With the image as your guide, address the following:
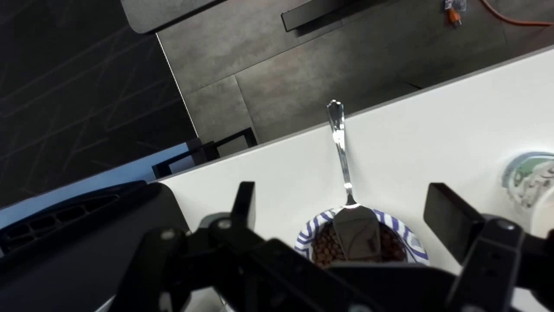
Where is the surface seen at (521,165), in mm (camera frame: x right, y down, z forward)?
(217, 7, 285)

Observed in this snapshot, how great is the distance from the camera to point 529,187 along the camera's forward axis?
0.814ft

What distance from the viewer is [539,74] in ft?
0.978

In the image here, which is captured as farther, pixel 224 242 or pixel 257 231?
pixel 257 231

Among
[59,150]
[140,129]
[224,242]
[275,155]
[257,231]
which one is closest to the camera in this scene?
[224,242]

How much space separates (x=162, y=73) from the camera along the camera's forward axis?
1.455 m

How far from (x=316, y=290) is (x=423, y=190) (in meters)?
0.316

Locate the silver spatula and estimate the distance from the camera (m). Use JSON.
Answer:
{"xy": [356, 232], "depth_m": 0.344}

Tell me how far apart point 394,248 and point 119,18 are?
1575mm

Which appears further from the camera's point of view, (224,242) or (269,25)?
(269,25)

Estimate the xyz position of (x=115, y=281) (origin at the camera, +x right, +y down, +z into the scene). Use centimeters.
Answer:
(-17.9, 13.5, 34.6)

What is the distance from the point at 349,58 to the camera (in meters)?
1.180

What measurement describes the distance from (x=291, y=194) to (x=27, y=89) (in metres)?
1.956

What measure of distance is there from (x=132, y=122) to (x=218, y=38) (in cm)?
62.8

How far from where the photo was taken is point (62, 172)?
5.960 ft

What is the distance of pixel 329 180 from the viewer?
38.3 centimetres

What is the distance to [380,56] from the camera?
1145mm

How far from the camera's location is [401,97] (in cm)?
35.9
